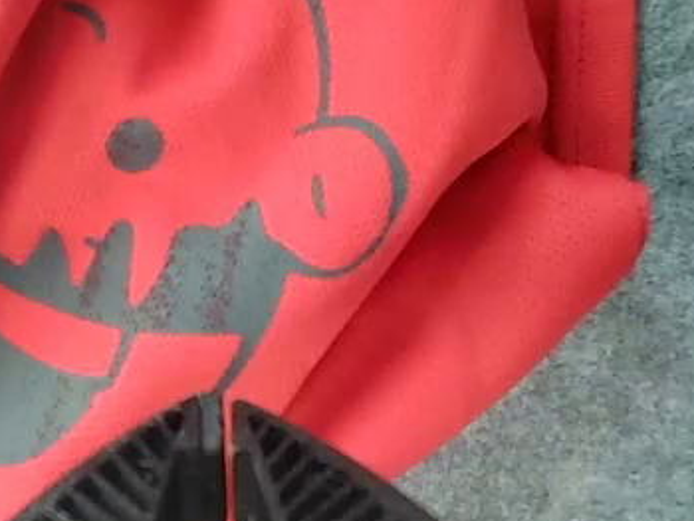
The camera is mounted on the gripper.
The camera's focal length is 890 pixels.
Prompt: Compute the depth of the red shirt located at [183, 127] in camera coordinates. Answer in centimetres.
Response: Approx. 14.8 centimetres

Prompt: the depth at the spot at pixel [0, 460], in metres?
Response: Approx. 0.152 metres

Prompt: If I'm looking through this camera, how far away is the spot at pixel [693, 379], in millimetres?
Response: Approx. 210 millimetres

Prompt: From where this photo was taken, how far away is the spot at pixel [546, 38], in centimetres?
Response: Approx. 20.4 centimetres

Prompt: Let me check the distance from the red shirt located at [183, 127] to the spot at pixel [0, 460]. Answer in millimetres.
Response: Approx. 66 millimetres

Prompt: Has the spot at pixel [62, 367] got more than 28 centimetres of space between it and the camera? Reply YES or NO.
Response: NO

